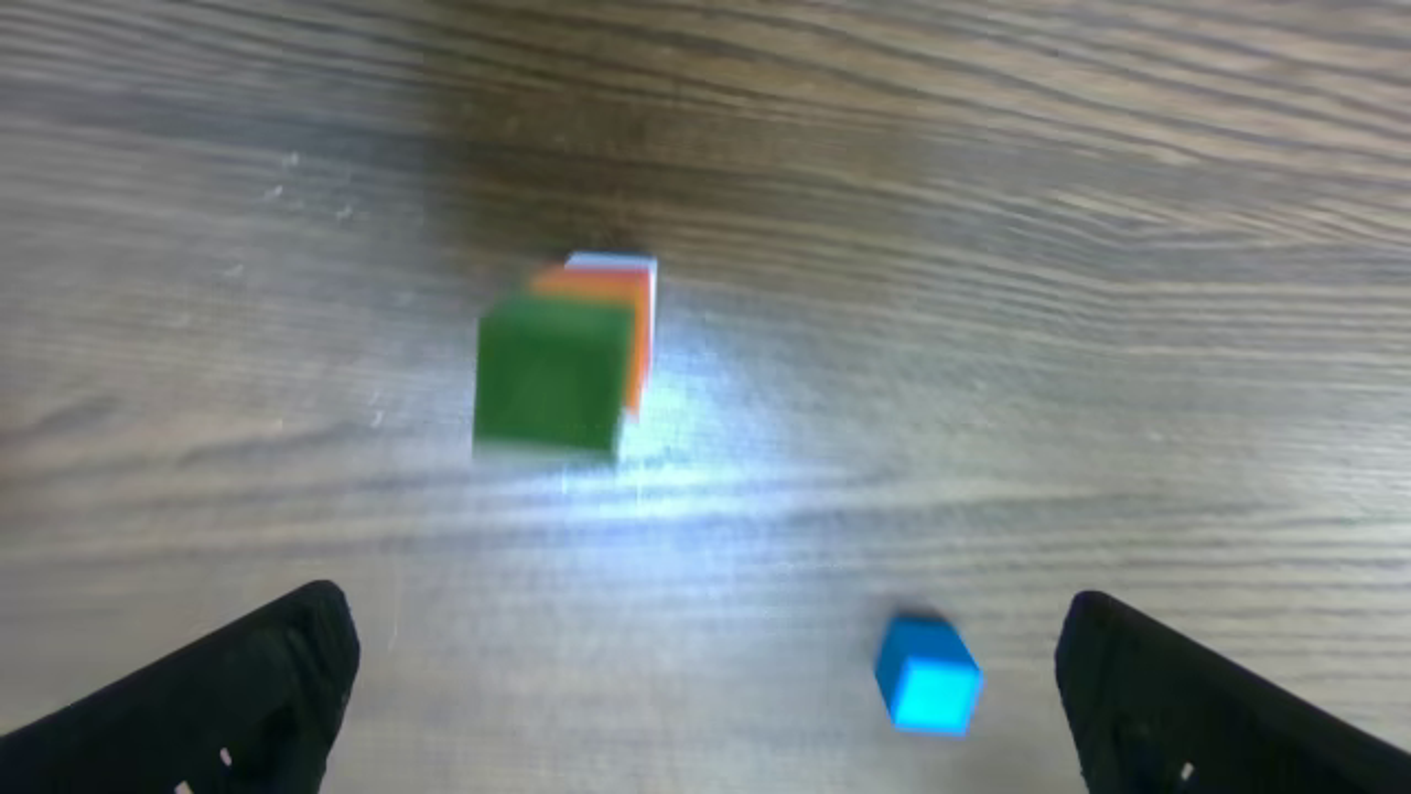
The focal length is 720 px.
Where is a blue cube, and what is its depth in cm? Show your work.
Position in the image: (927, 671)
Endpoints: (923, 730), (934, 618)
Size in pixels = sqrt((934 - 923)^2 + (730 - 618)^2) = 113 px
Real size ≈ 3.9 cm
Depth = focal length * real size / size in pixels = 720 * 3.9 / 113 = 24.8 cm
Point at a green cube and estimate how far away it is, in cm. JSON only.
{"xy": [547, 382], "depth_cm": 12.5}
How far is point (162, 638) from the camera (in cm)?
25.1
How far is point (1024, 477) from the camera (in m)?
0.250
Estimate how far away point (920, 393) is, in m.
0.238
